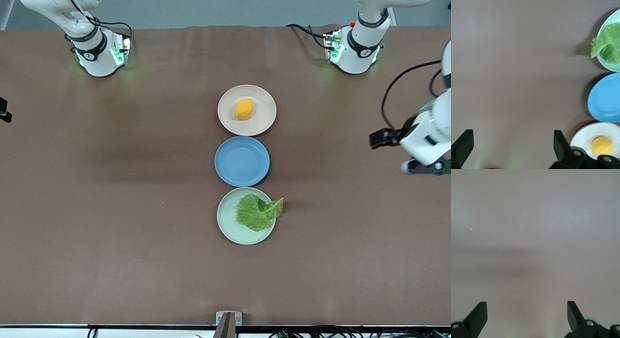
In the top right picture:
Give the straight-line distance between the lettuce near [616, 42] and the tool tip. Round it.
45 centimetres from the fingertips.

